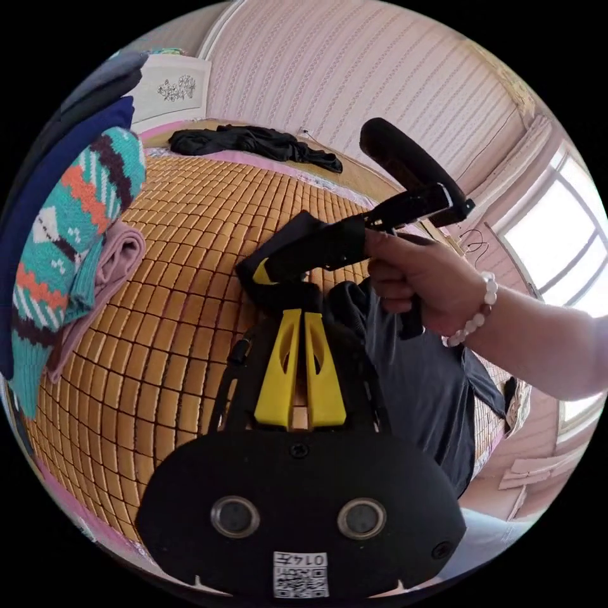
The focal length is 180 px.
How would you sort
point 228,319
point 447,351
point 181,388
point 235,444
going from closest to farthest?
point 235,444, point 181,388, point 228,319, point 447,351

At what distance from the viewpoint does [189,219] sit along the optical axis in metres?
0.267

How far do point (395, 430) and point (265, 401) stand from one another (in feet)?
0.883

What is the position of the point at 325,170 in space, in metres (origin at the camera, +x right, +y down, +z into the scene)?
(0.087, -0.637, 0.659)

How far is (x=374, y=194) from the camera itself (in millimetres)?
724

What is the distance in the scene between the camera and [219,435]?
0.047m

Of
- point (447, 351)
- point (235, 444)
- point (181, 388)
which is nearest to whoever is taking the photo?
point (235, 444)

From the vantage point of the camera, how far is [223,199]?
32.3 cm

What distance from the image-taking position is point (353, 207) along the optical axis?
53.2cm

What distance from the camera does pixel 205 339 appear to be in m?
0.204

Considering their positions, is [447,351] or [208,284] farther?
[447,351]

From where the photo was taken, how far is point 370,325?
0.299m

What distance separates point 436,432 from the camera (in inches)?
10.04

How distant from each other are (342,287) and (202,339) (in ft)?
0.722

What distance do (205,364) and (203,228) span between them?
0.783ft

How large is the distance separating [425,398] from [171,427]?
0.405 m

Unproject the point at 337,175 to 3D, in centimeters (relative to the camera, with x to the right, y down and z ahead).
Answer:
(14.3, -61.5, 67.0)

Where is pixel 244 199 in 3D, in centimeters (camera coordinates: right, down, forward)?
(-14.2, -25.2, 34.6)

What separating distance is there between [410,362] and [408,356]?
13 mm

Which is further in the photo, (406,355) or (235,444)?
(406,355)

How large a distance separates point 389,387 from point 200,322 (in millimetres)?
299

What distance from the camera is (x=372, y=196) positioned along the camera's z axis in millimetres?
693
